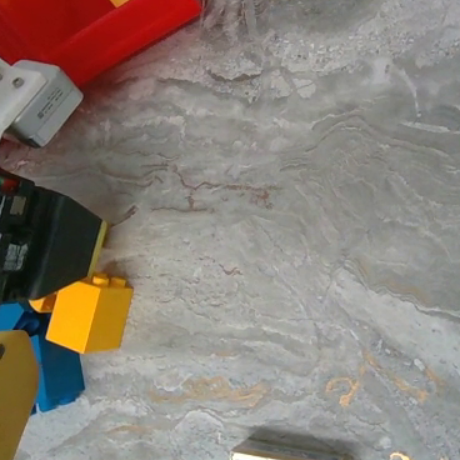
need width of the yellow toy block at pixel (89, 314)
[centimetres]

4.3 cm

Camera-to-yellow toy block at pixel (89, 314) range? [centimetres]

28.5 cm

